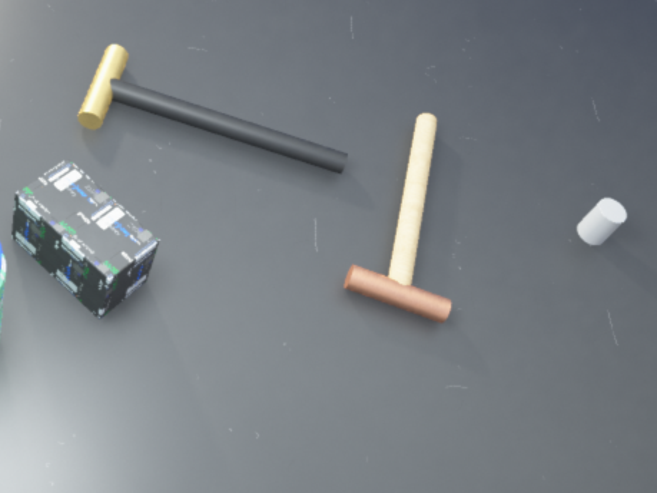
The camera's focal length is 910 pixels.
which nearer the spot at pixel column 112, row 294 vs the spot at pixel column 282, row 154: spot at pixel column 112, row 294
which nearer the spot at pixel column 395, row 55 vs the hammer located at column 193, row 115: hammer located at column 193, row 115
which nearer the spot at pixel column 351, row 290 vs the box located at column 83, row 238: box located at column 83, row 238
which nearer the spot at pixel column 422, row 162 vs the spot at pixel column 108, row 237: spot at pixel column 108, row 237
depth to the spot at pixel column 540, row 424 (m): 0.953
